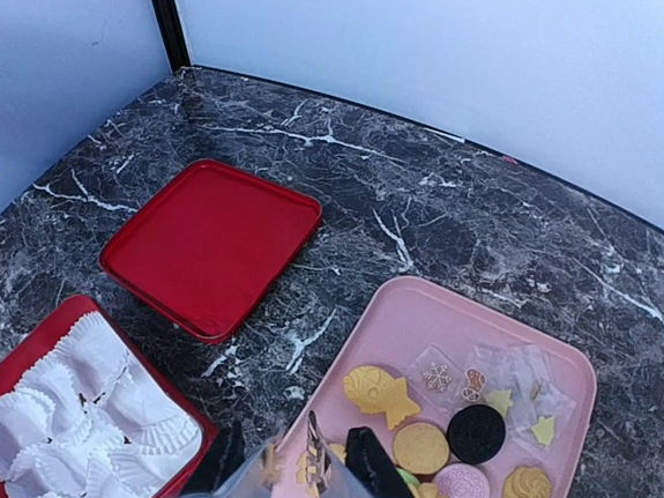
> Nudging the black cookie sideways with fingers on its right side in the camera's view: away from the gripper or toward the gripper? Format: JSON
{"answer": "toward the gripper"}
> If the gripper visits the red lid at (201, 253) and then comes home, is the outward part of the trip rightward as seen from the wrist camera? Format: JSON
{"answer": "no"}
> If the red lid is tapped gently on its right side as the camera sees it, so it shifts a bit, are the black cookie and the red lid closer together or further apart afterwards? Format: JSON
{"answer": "further apart"}
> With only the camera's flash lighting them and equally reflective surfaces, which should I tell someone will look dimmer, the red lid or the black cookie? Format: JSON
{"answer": "the red lid"}
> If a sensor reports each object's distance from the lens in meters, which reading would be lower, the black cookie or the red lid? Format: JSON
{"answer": "the black cookie"}
